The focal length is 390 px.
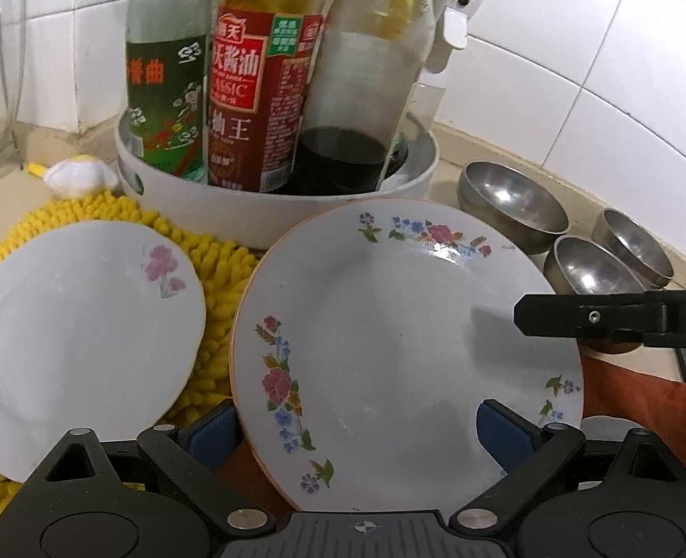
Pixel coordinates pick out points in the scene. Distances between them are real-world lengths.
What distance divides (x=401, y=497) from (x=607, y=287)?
283mm

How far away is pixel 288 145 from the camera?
0.25 meters

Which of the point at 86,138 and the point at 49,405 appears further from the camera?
the point at 86,138

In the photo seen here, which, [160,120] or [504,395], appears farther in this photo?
[160,120]

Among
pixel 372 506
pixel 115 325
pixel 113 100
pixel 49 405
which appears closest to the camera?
pixel 372 506

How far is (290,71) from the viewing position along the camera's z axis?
0.666 feet

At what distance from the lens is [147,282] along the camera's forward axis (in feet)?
0.68

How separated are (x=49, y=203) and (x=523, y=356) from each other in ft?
1.14

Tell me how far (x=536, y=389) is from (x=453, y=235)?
0.09 m

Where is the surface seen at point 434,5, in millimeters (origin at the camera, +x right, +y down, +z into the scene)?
(72, -233, 262)

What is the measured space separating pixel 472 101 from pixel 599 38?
18.8cm

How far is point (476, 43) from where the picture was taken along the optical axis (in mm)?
376

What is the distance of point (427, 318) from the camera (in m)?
0.18

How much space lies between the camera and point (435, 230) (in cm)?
19.3

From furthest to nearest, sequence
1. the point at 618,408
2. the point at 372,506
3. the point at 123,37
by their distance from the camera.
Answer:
1. the point at 123,37
2. the point at 618,408
3. the point at 372,506

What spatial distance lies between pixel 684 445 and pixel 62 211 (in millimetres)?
541

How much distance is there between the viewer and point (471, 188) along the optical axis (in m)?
0.32

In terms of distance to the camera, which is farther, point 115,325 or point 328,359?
point 115,325

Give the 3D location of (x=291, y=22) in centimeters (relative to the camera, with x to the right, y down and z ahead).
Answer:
(-3.0, -14.1, 17.8)

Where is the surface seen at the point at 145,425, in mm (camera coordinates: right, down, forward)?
(-88, 63, 147)

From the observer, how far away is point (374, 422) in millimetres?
149

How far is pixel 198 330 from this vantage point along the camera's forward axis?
18.6cm
